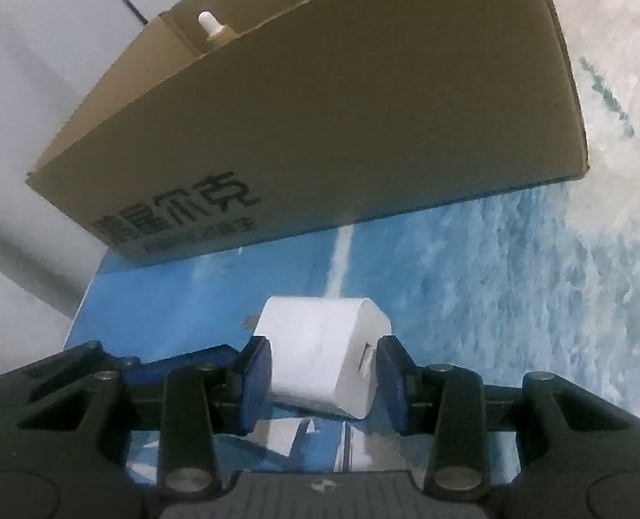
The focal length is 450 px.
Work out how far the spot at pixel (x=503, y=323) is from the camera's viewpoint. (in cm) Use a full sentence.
The depth of the spot at pixel (x=503, y=323) is 15.8 centimeters.
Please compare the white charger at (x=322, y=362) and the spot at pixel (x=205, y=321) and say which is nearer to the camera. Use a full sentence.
The white charger at (x=322, y=362) and the spot at pixel (x=205, y=321) differ in depth, and the closer of them is the white charger at (x=322, y=362).
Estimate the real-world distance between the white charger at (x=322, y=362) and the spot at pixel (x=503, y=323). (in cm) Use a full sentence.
The white charger at (x=322, y=362) and the spot at pixel (x=503, y=323) are 6.8 centimeters apart.
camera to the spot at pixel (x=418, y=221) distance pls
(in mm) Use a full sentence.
From the lens, the spot at pixel (x=418, y=221) is about 208 millimeters away.
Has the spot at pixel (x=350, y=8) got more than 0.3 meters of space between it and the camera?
no
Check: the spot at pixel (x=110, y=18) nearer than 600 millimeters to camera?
no
